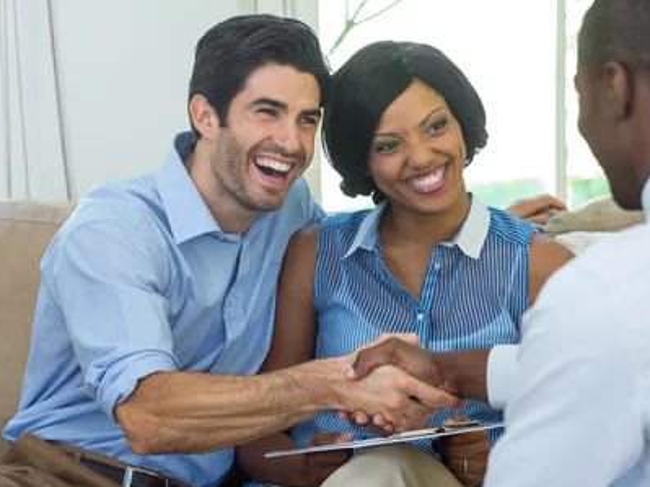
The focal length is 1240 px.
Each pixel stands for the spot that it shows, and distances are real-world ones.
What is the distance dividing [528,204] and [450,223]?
1.75ft

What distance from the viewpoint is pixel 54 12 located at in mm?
3398

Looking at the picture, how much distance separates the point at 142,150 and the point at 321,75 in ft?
4.09

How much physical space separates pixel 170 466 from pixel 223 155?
56cm

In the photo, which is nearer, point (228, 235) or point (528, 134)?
point (228, 235)

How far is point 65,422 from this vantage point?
2240mm

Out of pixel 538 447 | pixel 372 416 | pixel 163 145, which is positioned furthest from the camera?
pixel 163 145

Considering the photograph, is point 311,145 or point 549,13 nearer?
point 311,145

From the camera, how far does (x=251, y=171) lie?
2.19m

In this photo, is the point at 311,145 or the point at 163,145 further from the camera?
the point at 163,145

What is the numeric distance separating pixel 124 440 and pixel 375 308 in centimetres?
50

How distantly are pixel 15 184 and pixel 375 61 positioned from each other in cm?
157

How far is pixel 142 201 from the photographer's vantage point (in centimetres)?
220

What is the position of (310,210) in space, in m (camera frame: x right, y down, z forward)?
(-0.03, -0.06, 2.44)

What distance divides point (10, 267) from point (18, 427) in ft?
1.40

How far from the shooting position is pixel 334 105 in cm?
225

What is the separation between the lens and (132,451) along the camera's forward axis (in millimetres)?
2035

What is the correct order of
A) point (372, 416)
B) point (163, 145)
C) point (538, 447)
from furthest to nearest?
1. point (163, 145)
2. point (372, 416)
3. point (538, 447)

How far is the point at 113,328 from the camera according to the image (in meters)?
2.01

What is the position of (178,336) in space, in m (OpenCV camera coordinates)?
(-0.26, 0.16, 2.20)

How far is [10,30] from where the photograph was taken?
3.43 metres

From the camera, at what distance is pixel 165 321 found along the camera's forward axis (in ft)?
6.68

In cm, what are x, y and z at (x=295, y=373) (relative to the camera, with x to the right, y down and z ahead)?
(-5, 21, 199)
